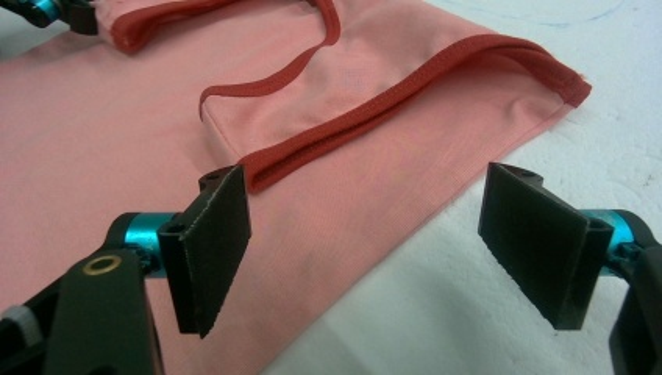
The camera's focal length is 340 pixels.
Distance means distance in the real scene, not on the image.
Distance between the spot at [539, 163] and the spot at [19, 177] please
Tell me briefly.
Close to 0.250 m.
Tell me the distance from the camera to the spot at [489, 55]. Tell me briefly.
About 0.154 m from the camera.
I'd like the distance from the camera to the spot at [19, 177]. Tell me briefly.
Estimated at 0.177 m.
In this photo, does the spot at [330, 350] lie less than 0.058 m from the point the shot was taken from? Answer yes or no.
No
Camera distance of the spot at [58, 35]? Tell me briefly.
Approximately 0.279 m.
